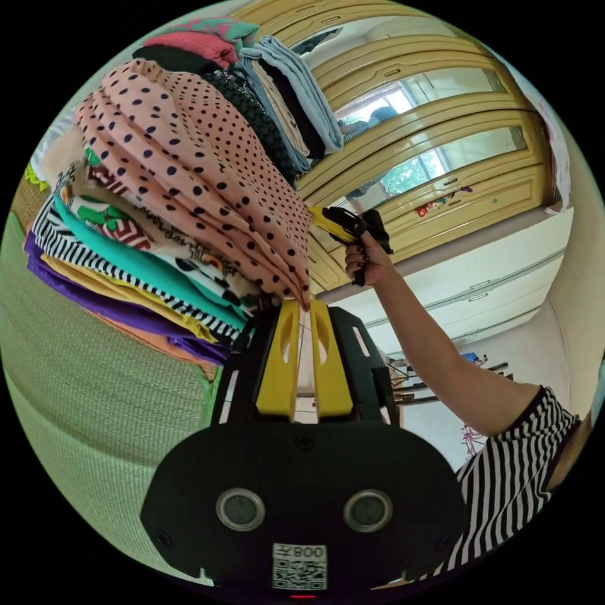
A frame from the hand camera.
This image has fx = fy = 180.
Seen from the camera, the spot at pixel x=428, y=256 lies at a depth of 1062 mm.
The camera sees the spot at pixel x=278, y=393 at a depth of 68 mm.
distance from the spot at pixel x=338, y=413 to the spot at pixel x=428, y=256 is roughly 1382 mm
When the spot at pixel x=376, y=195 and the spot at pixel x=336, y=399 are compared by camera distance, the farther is the spot at pixel x=376, y=195.
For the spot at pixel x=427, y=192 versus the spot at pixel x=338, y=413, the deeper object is the spot at pixel x=427, y=192.
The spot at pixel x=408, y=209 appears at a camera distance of 859 mm.
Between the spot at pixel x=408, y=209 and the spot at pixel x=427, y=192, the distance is 163 mm.
